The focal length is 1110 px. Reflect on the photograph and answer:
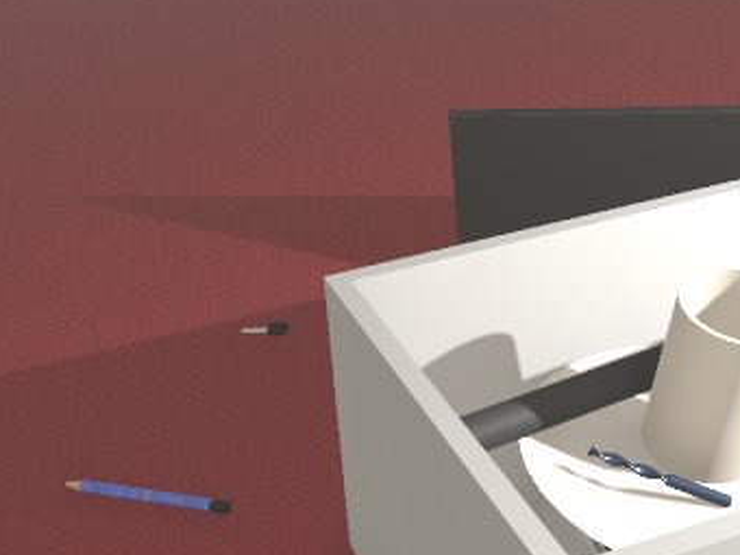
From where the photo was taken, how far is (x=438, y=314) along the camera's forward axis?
719mm

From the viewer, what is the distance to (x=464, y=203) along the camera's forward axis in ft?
3.396

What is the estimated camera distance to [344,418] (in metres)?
0.723

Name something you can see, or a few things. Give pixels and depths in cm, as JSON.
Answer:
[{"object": "mug", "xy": [725, 377], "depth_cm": 62.0}, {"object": "pencil", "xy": [151, 497], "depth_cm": 84.7}]

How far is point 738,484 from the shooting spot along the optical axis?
669mm

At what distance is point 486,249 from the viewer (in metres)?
0.710

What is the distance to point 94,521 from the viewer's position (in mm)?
837

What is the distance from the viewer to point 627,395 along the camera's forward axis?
68.7 cm

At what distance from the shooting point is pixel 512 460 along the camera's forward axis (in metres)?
0.797
